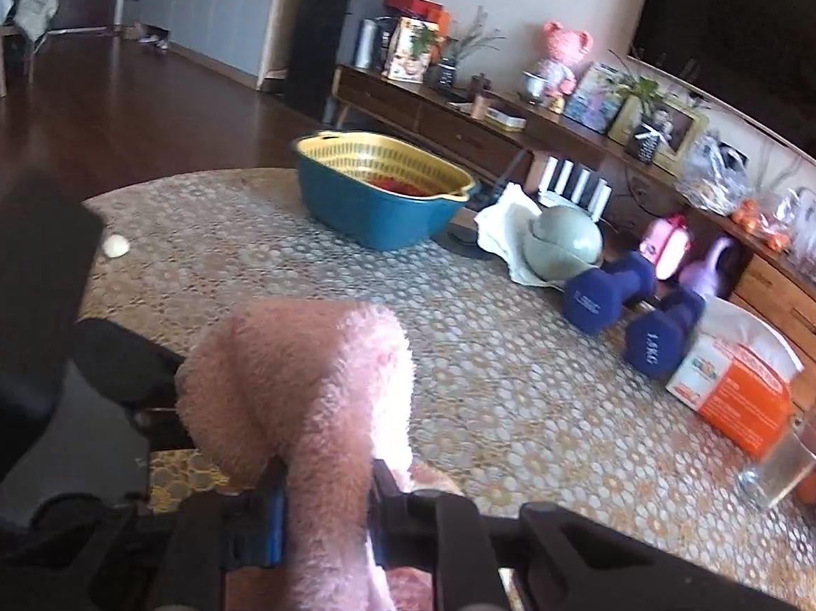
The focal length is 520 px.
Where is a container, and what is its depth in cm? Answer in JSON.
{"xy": [335, 181], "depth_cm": 47.2}
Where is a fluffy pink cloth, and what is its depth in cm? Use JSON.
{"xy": [308, 383], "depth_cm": 13.3}
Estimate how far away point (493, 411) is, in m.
0.37
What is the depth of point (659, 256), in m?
1.42
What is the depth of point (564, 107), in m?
1.77
